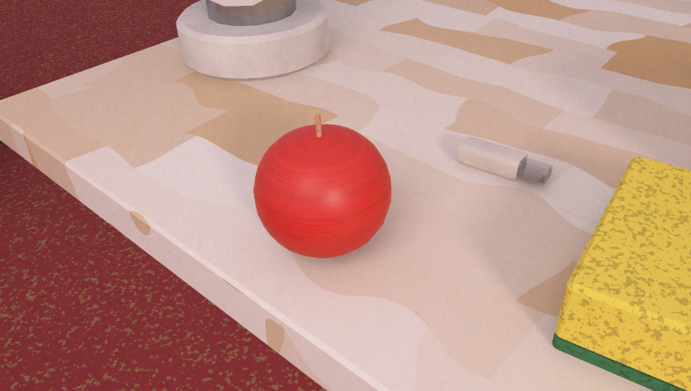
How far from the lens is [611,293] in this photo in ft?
0.697

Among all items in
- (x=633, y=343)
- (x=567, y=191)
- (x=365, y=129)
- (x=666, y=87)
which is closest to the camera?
(x=633, y=343)

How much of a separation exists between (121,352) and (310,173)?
1128 mm

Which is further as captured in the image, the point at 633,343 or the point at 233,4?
the point at 233,4

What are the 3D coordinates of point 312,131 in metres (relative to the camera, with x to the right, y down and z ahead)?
(-0.015, -0.029, 0.266)

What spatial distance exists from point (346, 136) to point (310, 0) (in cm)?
26.7

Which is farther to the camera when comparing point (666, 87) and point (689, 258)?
point (666, 87)

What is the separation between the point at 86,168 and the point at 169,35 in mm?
2535

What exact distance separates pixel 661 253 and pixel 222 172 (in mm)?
232

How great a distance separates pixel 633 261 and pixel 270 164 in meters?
0.151

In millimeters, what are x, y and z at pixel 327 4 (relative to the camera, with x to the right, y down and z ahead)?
(-17, -190, 591)

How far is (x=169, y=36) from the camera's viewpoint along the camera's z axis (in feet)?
8.847

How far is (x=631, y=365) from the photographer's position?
0.219 meters

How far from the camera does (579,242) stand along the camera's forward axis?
289 millimetres

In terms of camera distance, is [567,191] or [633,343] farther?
[567,191]

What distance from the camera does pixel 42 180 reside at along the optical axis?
1765 millimetres

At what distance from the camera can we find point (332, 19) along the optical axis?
1.819 feet

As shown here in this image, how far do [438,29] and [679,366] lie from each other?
0.380 metres

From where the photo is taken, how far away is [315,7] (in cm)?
47.8

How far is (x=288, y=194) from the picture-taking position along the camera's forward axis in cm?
25.1

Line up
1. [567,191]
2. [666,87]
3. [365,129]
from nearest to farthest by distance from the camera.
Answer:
[567,191] → [365,129] → [666,87]

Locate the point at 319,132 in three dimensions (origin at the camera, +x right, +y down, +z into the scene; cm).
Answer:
(-1.1, -2.8, 26.1)

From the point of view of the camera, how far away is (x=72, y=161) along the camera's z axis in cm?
36.6
